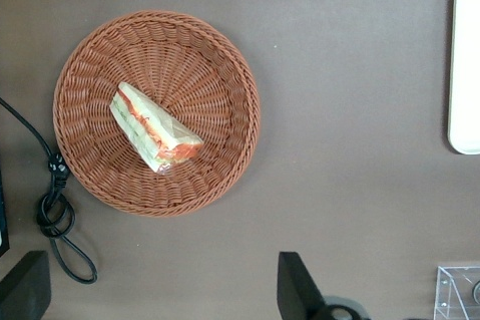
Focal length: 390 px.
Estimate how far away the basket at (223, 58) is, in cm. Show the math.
Physical span ≈ 29.1 cm
Edge pixels: (53, 113), (260, 113)
Apparent span = 260 - 53 = 207 px
Depth = focal length * physical span / apparent span = 390 * 29.1 / 207 = 54.8 cm
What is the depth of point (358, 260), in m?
0.64
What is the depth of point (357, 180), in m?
0.61
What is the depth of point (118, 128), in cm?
59.1
